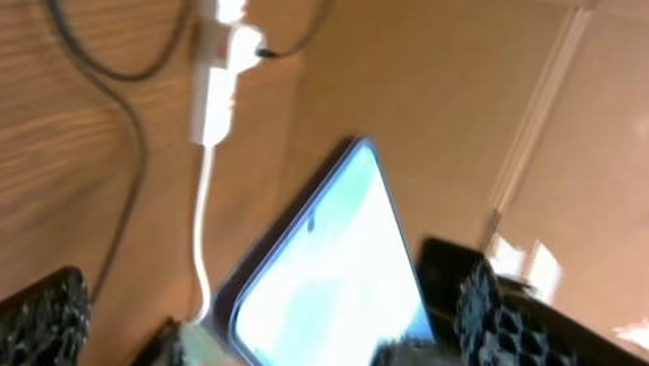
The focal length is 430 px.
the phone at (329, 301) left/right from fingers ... 17 millimeters right.
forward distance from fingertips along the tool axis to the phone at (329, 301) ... 33 millimeters.
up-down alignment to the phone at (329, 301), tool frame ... 39 millimeters down.
